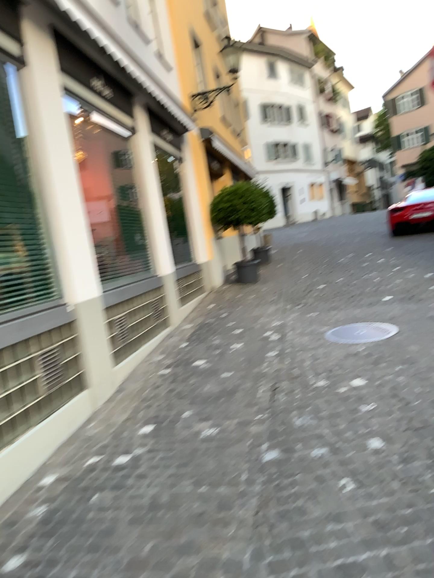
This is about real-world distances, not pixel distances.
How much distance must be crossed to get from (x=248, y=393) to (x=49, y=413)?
61.3 inches

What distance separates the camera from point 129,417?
3773 mm

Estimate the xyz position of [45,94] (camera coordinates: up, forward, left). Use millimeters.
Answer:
(1568, 3977, 1424)

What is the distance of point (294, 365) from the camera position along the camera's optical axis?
14.5 ft

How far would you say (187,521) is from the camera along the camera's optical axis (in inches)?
93.0

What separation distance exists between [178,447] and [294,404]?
953mm

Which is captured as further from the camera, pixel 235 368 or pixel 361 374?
pixel 235 368

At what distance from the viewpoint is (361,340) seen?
4.82 meters

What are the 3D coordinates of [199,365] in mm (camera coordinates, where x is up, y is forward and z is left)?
(-841, 4820, 172)

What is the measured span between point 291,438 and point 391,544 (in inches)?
43.0

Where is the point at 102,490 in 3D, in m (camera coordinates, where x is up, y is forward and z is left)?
(-1.20, 2.76, 0.66)

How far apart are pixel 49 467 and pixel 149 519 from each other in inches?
39.5

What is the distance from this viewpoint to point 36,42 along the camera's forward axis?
3986 millimetres

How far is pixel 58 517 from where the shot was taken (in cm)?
254

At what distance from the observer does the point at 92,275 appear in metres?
4.31

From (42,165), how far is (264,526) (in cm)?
315

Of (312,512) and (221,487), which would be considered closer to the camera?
(312,512)

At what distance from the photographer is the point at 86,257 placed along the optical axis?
4215 millimetres

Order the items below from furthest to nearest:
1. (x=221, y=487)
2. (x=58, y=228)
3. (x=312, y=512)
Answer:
(x=58, y=228) → (x=221, y=487) → (x=312, y=512)

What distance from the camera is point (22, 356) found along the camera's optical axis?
3.24 m

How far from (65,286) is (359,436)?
2.55 m

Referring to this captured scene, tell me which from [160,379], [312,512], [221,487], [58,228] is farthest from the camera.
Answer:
[160,379]
